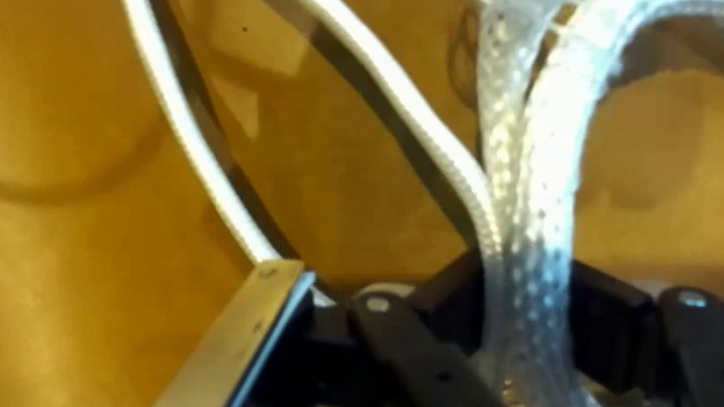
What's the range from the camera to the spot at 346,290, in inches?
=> 7.8in
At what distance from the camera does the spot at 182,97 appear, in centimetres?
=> 19.0cm
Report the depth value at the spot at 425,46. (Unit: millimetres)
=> 191mm
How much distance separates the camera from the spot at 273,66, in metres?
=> 0.193m
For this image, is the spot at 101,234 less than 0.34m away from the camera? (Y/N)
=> Y
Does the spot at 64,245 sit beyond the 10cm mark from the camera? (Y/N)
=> Y
